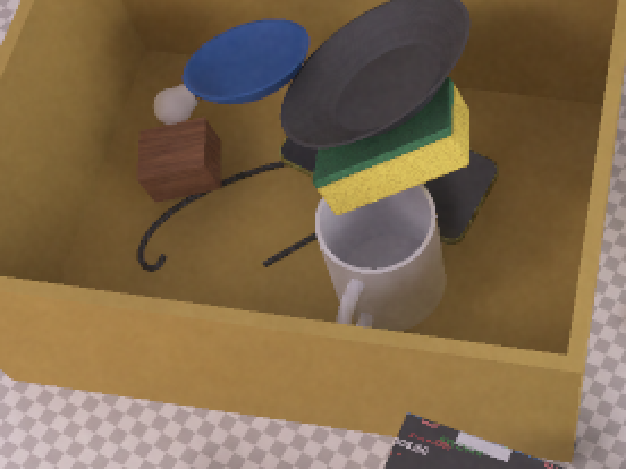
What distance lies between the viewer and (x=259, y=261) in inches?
34.91

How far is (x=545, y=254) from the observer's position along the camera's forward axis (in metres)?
0.85

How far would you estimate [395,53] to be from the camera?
79.4cm

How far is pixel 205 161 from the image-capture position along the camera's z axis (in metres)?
0.89

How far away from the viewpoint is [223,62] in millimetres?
854

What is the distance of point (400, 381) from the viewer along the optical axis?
70.6 centimetres

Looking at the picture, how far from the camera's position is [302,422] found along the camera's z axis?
823 millimetres

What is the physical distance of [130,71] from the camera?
0.97m
